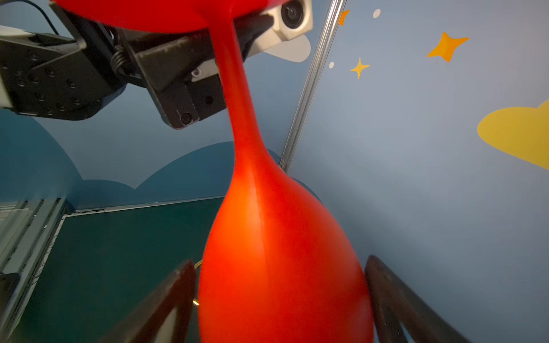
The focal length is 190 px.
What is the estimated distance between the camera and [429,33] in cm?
41.6

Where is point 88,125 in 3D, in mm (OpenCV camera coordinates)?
(-500, -79, 514)

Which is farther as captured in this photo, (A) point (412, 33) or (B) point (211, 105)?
(A) point (412, 33)

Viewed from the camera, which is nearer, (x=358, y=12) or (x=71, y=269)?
(x=71, y=269)

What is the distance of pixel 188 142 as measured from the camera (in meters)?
0.651

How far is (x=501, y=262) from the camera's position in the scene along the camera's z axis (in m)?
0.339

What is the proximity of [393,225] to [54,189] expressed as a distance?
0.935 meters

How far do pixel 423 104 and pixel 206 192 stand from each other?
73.2 centimetres

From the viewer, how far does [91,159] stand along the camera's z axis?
554 millimetres

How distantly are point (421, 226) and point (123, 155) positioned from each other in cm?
82.0

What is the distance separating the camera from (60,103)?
16.4cm

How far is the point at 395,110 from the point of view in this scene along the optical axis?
0.479 meters

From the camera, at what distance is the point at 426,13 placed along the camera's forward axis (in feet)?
1.383

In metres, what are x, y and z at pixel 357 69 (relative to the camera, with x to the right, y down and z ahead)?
(0.241, -0.245, 0.573)

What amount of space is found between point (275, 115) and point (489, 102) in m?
0.560

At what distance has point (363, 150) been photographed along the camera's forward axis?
21.93 inches

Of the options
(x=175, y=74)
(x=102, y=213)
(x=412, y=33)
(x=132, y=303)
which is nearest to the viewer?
(x=175, y=74)
